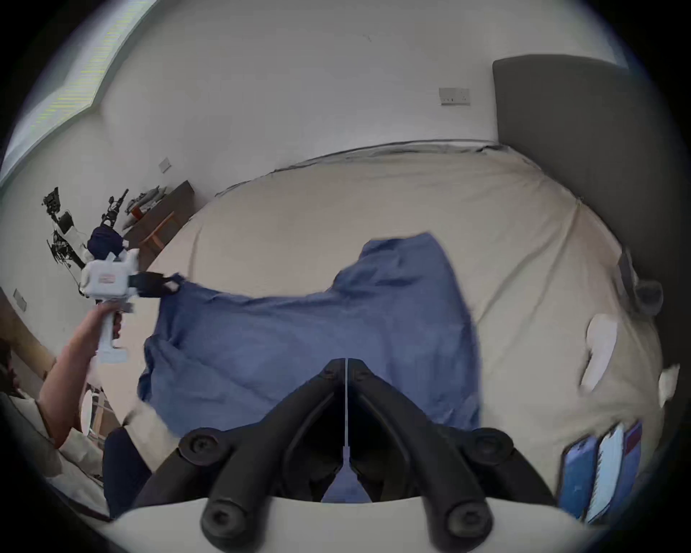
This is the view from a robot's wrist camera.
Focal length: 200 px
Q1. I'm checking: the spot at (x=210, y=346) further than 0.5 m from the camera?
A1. no

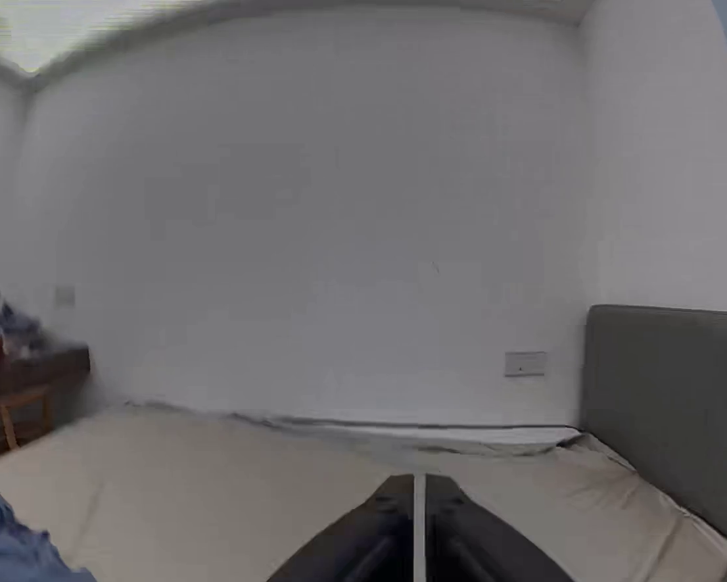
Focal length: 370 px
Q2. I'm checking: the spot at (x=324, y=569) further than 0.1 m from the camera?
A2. no

